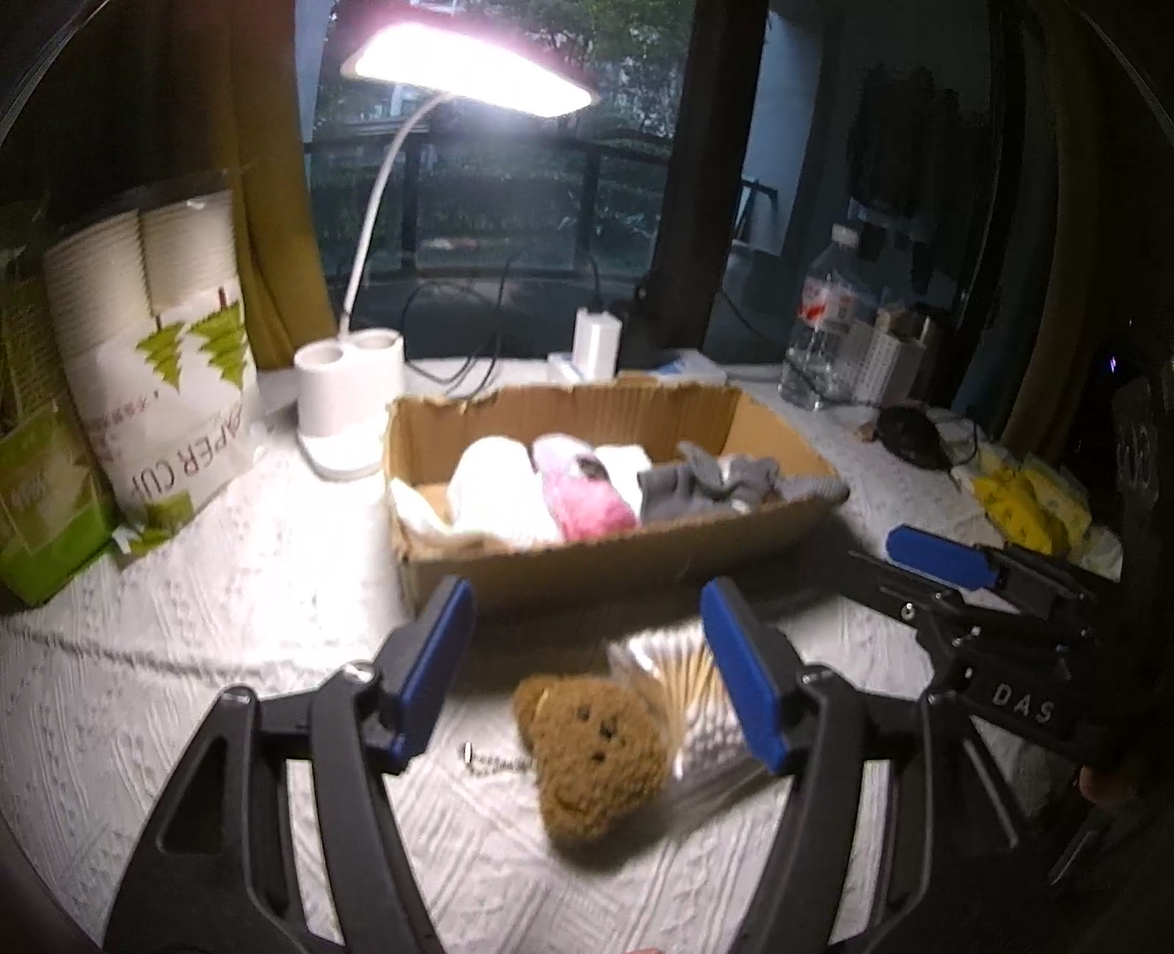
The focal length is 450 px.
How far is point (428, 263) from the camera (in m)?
0.504
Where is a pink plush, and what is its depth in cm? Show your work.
Pixel: (585, 508)
Edge pixels: (547, 507), (624, 502)
Size in the image = √((624 - 547)² + (507 - 502)²) = 77 px
Physical size ≈ 3.8 cm
Depth = focal length · physical size / size in the image = 450 · 3.8 / 77 = 22.2 cm
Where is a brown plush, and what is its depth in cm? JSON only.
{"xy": [593, 737], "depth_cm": 14.9}
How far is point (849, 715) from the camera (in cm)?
6.2
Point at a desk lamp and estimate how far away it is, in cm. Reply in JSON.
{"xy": [348, 376], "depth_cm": 28.9}
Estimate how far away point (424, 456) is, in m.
0.274
